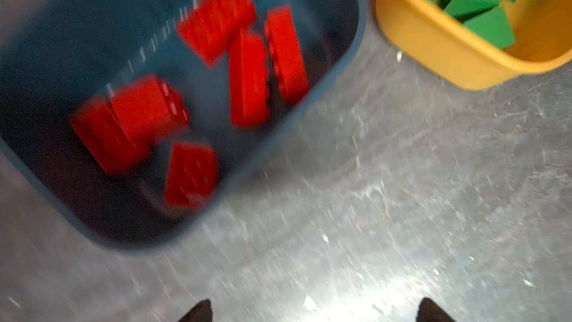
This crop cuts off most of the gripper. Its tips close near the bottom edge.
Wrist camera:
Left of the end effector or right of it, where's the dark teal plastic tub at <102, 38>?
left

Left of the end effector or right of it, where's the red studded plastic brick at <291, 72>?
left

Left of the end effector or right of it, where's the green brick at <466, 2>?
right

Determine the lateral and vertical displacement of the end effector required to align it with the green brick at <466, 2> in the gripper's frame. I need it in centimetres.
right 13.5 centimetres, then up 13.3 centimetres

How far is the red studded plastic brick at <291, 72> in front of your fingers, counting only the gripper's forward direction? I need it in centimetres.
13.9 centimetres

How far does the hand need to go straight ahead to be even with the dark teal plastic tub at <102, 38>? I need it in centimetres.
14.7 centimetres

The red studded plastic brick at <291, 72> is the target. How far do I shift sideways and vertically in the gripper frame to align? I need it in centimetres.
left 1.6 centimetres, then up 8.1 centimetres

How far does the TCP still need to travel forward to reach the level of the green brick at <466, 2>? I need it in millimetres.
177 millimetres

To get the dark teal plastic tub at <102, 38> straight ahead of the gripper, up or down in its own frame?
up

